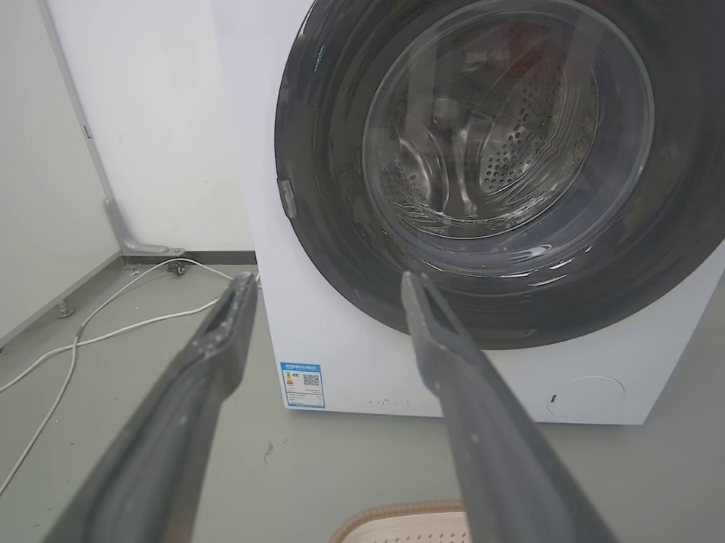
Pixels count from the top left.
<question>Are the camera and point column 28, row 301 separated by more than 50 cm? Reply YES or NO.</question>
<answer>YES</answer>
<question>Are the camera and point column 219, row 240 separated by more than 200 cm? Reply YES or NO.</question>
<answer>NO</answer>
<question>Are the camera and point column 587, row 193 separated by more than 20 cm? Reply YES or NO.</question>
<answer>YES</answer>
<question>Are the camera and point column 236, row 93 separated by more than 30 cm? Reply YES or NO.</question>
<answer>YES</answer>
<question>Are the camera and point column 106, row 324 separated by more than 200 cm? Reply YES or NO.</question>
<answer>NO</answer>
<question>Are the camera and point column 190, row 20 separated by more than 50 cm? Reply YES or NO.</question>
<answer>YES</answer>
